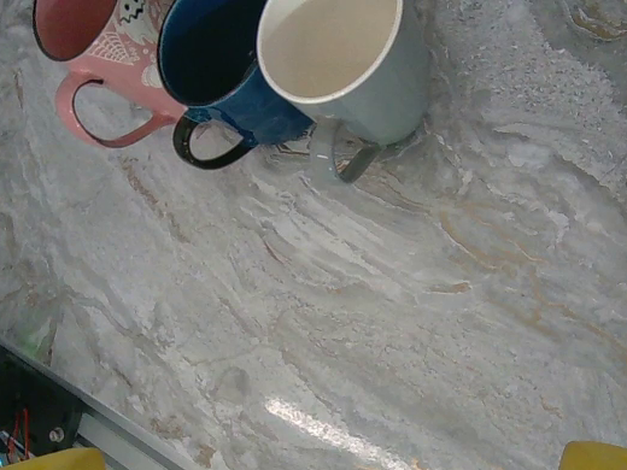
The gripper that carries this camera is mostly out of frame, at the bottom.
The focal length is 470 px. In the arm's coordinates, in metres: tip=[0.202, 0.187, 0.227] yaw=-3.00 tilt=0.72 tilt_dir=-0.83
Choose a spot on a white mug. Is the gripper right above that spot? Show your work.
White mug: pixel (346, 60)
Spot straight below the gripper: (489, 387)
Error right in the picture ~ -0.056 m
Error up in the picture ~ 0.190 m
Picture right, in the arm's axes = (cos(yaw), sin(yaw)) = (cos(-3.00), sin(-3.00)) = (-0.990, -0.141)
Picture up, in the arm's axes = (-sin(yaw), cos(yaw)) = (0.141, -0.990)
Move = error right * picture right + error up * picture up = -0.056 * (-0.990, -0.141) + 0.190 * (0.141, -0.990) = (0.082, -0.180) m
Goal = tip + move = (0.202, 0.187) + (0.082, -0.180) = (0.284, 0.007) m
Distance to move = sqrt(0.082**2 + (-0.180)**2) = 0.198 m
Lined up (within 0.02 m)? 0.198 >= 0.02, so no
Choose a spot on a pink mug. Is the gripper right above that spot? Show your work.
Pink mug: pixel (105, 39)
Spot straight below the gripper: (489, 387)
Error right in the picture ~ -0.193 m
Error up in the picture ~ 0.217 m
Picture right, in the arm's axes = (cos(yaw), sin(yaw)) = (cos(-3.00), sin(-3.00)) = (-0.990, -0.141)
Picture up, in the arm's axes = (-sin(yaw), cos(yaw)) = (0.141, -0.990)
Move = error right * picture right + error up * picture up = -0.193 * (-0.990, -0.141) + 0.217 * (0.141, -0.990) = (0.222, -0.188) m
Goal = tip + move = (0.202, 0.187) + (0.222, -0.188) = (0.424, -0.001) m
Distance to move = sqrt(0.222**2 + (-0.188)**2) = 0.291 m
Lined up (within 0.02 m)? 0.291 >= 0.02, so no
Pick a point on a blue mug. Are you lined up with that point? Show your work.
Blue mug: pixel (207, 60)
Spot straight below the gripper: (489, 387)
Error right in the picture ~ -0.171 m
Error up in the picture ~ 0.234 m
Picture right, in the arm's axes = (cos(yaw), sin(yaw)) = (cos(-3.00), sin(-3.00)) = (-0.990, -0.141)
Picture up, in the arm's axes = (-sin(yaw), cos(yaw)) = (0.141, -0.990)
Move = error right * picture right + error up * picture up = -0.171 * (-0.990, -0.141) + 0.234 * (0.141, -0.990) = (0.202, -0.208) m
Goal = tip + move = (0.202, 0.187) + (0.202, -0.208) = (0.404, -0.021) m
Distance to move = sqrt(0.202**2 + (-0.208)**2) = 0.290 m
Lined up (within 0.02 m)? 0.290 >= 0.02, so no
